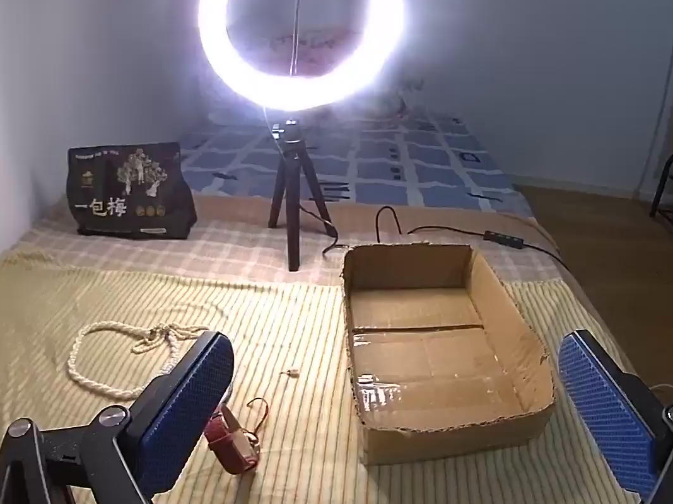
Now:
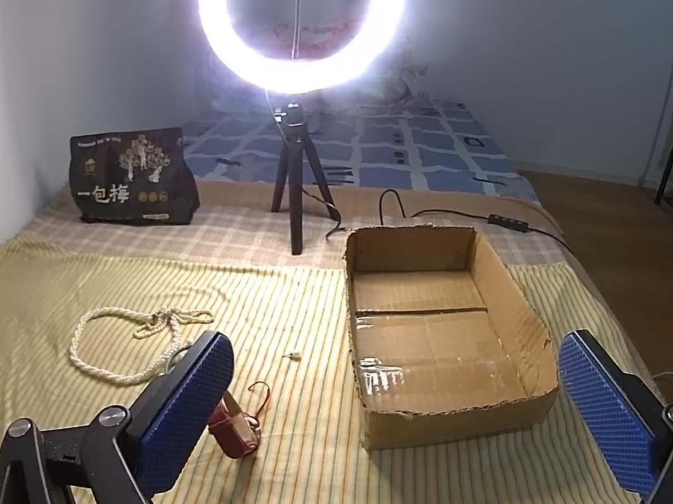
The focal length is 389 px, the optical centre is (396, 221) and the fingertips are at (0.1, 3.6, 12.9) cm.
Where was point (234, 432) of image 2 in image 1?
[234, 449]
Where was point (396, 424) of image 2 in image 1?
[394, 441]
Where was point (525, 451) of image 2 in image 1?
[522, 466]
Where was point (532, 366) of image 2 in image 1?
[529, 382]
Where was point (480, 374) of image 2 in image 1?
[478, 390]
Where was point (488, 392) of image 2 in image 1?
[485, 407]
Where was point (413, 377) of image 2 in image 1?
[410, 393]
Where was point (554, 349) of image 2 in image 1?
[550, 365]
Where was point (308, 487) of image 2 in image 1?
[307, 502]
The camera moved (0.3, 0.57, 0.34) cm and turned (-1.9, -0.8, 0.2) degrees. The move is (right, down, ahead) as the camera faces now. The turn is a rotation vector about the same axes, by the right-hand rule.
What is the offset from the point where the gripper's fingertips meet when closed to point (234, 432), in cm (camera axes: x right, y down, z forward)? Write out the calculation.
Same point in image 1: (234, 449)
Lens distortion: too large to triangulate
Depth ≈ 24.0 cm
Right of the camera ≈ -12.0 cm
Down from the camera ≈ 15.8 cm
From the fingertips = (right, down, depth) − fingertips = (-12.0, 15.8, 24.0) − (0.1, 3.6, 12.9) = (-12.1, 12.2, 11.1) cm
Between the fingers? no
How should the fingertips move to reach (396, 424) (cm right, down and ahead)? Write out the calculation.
Same point in image 1: (394, 441)
Lens distortion: too large to triangulate
Depth ≈ 25.7 cm
Right of the camera ≈ 0.0 cm
Down from the camera ≈ 15.0 cm
From the fingertips = (right, down, depth) − fingertips = (0.0, 15.0, 25.7) − (0.1, 3.6, 12.9) = (-0.1, 11.4, 12.8) cm
Between the fingers? no
